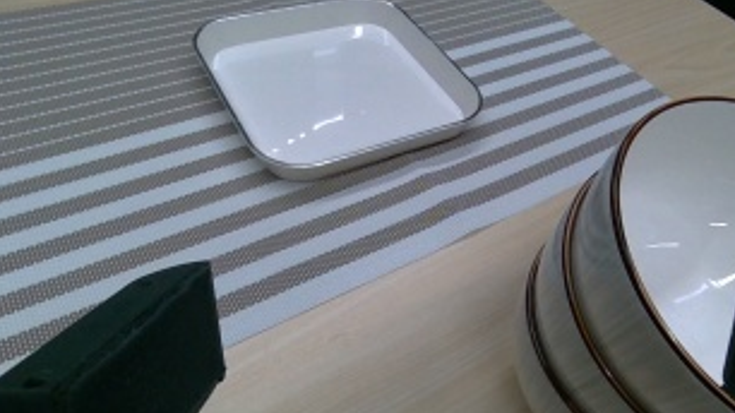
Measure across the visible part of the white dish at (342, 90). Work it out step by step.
Real size ~ 14.6 cm
Opposite edges: (232, 110), (434, 48)
Size in the image = sqrt((434 - 232)**2 + (110 - 48)**2) = 211 px
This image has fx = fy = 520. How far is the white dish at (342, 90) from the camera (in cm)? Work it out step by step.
Depth = focal length * real size / size in the image = 520 * 14.6 / 211 = 36.0 cm
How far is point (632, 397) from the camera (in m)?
0.144
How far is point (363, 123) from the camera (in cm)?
32.9
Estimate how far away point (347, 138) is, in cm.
31.9
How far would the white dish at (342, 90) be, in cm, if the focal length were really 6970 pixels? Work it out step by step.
Depth = focal length * real size / size in the image = 6970 * 14.6 / 211 = 482.3 cm
